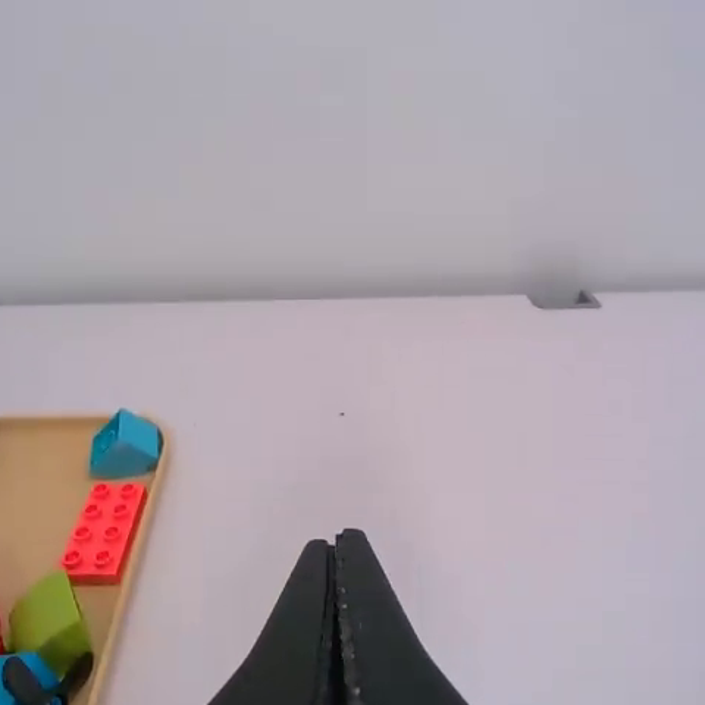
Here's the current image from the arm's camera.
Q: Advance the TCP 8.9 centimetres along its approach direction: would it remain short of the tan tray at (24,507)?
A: yes
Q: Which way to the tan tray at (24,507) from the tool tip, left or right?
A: left
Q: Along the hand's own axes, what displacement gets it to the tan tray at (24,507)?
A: 18.5 centimetres left, 15.7 centimetres down, 19.6 centimetres forward
